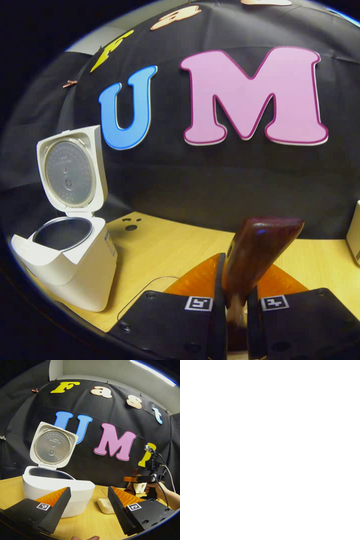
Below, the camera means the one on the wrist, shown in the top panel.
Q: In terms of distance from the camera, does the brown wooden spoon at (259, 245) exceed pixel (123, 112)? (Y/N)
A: N
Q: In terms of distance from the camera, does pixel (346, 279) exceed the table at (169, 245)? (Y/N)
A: N
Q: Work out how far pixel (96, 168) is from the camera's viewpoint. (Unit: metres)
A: The depth is 0.362 m.
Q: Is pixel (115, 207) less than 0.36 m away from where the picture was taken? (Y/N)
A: N
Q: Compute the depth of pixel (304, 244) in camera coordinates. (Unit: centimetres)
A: Looks like 35.5 cm.
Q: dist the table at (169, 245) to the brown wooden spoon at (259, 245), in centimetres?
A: About 50.5 cm.
